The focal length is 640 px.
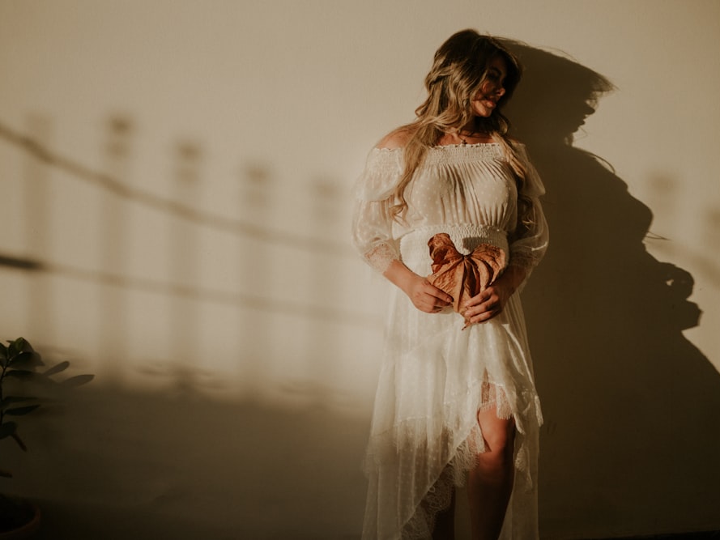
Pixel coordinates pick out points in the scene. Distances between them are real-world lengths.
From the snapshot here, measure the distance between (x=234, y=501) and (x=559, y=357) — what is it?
1.34 meters

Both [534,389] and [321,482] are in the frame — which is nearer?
[534,389]

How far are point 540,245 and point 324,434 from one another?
102cm

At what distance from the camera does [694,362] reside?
260 cm

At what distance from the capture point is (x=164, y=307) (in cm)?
219

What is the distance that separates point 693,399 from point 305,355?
5.26ft

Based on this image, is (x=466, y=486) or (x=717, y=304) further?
(x=717, y=304)

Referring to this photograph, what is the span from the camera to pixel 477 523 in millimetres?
1975

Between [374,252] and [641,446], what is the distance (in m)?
1.44

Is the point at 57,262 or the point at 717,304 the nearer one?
the point at 57,262

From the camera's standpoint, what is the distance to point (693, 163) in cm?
253

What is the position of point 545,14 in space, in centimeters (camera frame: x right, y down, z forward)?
(68, -94, 234)

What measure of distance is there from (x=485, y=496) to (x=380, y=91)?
54.6 inches

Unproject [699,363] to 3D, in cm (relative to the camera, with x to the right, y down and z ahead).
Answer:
(138, 38, 261)

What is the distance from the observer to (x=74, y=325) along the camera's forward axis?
7.06ft

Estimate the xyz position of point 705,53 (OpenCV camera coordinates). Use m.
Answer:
(1.35, -0.85, 2.49)

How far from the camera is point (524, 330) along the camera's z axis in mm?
2131

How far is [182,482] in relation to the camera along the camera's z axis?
2.26m

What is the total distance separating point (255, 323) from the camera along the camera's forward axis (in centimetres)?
225

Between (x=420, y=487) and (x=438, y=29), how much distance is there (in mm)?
1560

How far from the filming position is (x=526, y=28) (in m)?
2.33
